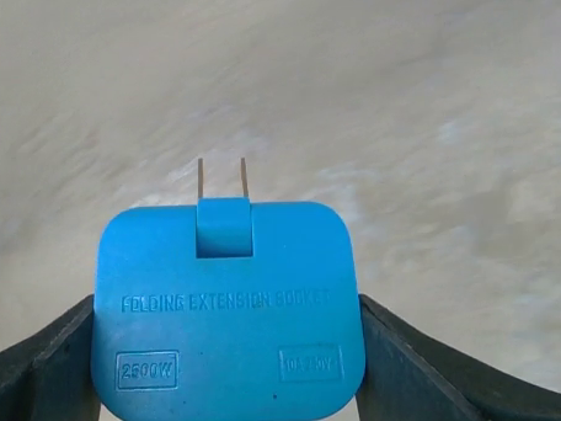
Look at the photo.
The photo places the blue plug at 223,280 at a depth of 130 mm.
Between the spot at pixel 208,388 and the spot at pixel 524,417, the distance is 75 mm.
Of the spot at pixel 132,368 and the spot at pixel 524,417, the more distant from the viewpoint is the spot at pixel 132,368.
The scene depth at the spot at pixel 208,388 is 120 mm.
In the comparison between the spot at pixel 342,43 and the spot at pixel 297,244, the closer to the camera is the spot at pixel 297,244.
Of the spot at pixel 231,411 and the spot at pixel 373,54, the one with the larger depth is the spot at pixel 373,54.
The actual distance between the spot at pixel 297,244 and the blue plug at 223,280 is close to 21 mm.
